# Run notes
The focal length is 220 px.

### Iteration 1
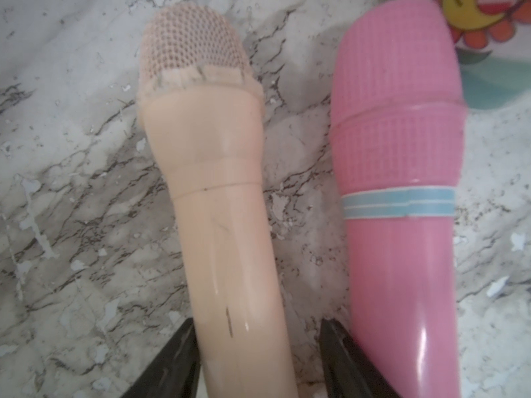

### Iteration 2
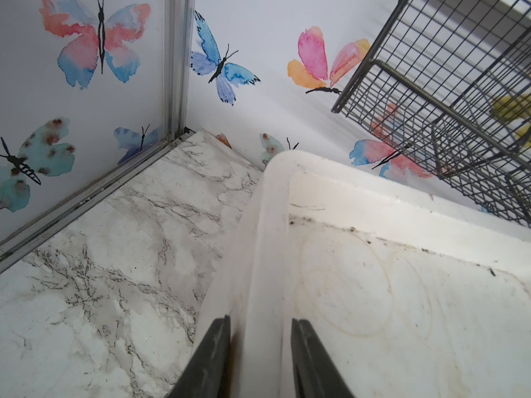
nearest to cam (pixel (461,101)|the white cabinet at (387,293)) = the white cabinet at (387,293)
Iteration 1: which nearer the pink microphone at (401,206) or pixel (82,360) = the pink microphone at (401,206)
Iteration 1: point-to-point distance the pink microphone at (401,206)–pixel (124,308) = 13 centimetres
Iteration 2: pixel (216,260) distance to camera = 36 centimetres
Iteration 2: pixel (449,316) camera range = 14 centimetres
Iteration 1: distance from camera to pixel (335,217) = 11 centimetres
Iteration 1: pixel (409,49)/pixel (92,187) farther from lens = pixel (92,187)
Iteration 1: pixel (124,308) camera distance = 11 centimetres
